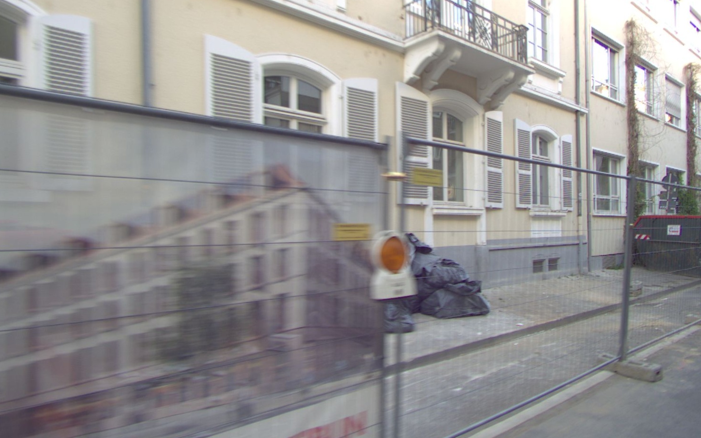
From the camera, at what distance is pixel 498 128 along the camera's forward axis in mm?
11233

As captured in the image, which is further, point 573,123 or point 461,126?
point 573,123

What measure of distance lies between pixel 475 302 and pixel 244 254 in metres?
6.49

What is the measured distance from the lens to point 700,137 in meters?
22.8

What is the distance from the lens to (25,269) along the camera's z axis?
5.23 ft

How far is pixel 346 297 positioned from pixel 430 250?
2.37 metres

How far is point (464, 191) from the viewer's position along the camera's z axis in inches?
432

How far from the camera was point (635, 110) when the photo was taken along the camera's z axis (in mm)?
17228

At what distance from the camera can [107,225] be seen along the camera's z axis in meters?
1.76

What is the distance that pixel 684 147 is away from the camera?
2119 centimetres

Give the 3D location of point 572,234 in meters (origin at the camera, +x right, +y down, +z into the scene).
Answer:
(6.53, 0.43, 13.76)

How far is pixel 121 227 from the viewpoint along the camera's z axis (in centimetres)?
177

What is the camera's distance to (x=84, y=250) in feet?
5.56

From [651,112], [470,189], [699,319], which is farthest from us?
[651,112]

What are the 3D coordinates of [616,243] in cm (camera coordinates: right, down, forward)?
(921, 82, 1622)

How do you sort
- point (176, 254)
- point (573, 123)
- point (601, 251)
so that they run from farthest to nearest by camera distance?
point (601, 251) → point (573, 123) → point (176, 254)

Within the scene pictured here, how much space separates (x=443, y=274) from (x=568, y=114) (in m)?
8.45

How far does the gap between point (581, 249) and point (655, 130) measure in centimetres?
829

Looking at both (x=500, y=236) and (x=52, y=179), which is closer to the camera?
(x=52, y=179)

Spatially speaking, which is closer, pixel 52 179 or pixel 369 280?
pixel 52 179

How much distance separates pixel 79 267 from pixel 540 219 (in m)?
12.4

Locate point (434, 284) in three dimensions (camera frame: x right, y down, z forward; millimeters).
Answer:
(1427, 1070, 7985)

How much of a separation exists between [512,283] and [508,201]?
1.96m
